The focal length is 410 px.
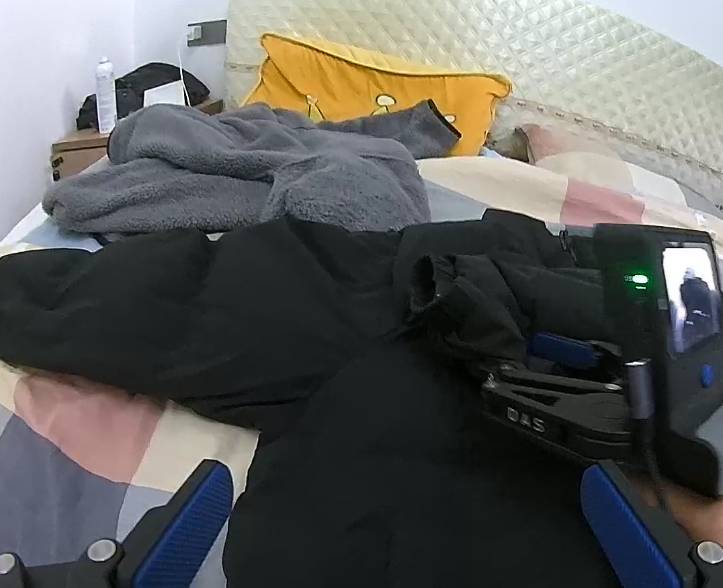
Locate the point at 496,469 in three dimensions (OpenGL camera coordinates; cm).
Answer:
(8.2, -10.7, -22.7)

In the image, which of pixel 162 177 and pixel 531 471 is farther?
pixel 162 177

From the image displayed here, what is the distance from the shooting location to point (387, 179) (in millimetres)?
508

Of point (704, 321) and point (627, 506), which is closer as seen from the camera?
point (627, 506)

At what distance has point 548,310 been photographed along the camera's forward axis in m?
0.280

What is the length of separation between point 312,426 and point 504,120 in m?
1.011

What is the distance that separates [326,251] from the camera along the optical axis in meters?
0.374

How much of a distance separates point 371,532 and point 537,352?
171 mm

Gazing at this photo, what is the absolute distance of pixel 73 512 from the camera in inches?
8.11

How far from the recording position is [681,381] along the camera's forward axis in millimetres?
118

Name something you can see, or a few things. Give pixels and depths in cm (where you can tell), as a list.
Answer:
- nightstand (75, 149): 92.8 cm
- yellow pillow (384, 85): 90.5 cm
- large black padded jacket (250, 317): 31.0 cm
- grey fleece garment (250, 169): 53.3 cm
- quilted cream headboard (579, 68): 88.1 cm
- patchwork bedcover (41, 438)

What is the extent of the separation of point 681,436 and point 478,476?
13.6cm

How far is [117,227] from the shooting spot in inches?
19.13

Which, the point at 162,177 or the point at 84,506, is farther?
the point at 162,177

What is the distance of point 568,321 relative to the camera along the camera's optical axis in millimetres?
271

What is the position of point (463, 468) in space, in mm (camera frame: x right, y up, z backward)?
(61, -105, -229)

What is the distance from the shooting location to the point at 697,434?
10.7 cm

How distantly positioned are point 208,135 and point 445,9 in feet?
2.403
